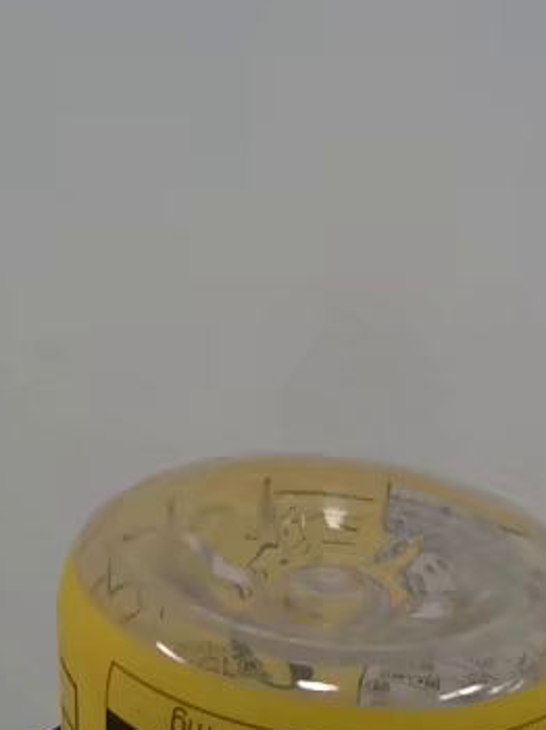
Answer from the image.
- I want to know how far the surface at (x=313, y=209) is from the surface at (x=15, y=422). Report lengths in mm. Tell me briefly.
- I'd say 111 mm.
- Tell me the distance between the camera and the surface at (x=403, y=232). Report lengths in mm. Tell me briefly.
- That's 239 mm.
- How far does the camera sit from the surface at (x=205, y=30) in mm? Tell me briefly.
- 238 mm or so.
- How far from the camera would you say the surface at (x=313, y=209) is in mm? Tell me briefly.
- 239 mm, roughly.
- Can you tell how far the surface at (x=9, y=693) is from the camera in mm? Tell me briefly.
- 274 mm from the camera.
- What distance is the surface at (x=15, y=422) from the camera at in mm? Tell me briefly.
- It's about 255 mm away.
